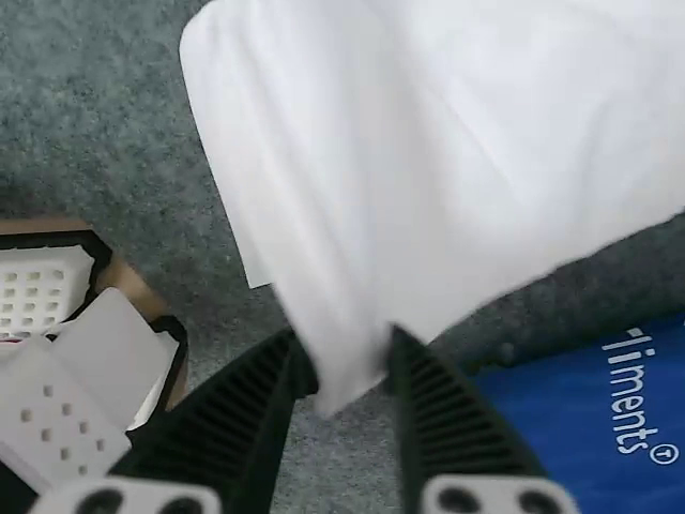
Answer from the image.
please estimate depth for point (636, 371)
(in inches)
Roughly 8.0 in.

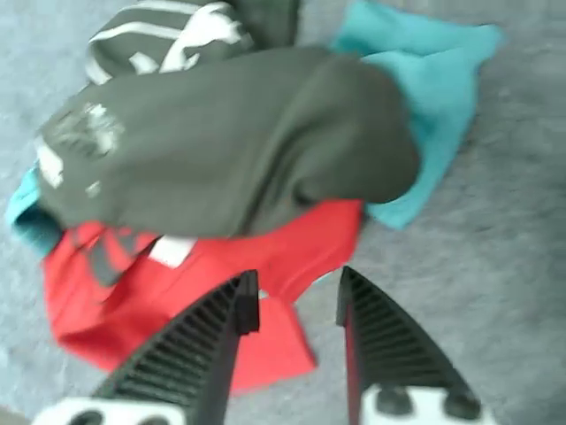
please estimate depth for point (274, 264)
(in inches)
Roughly 8.2 in.

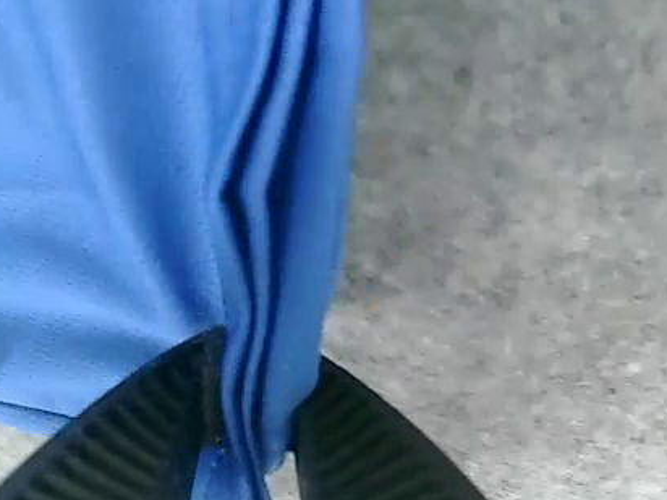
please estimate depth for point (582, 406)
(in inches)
Roughly 6.6 in.

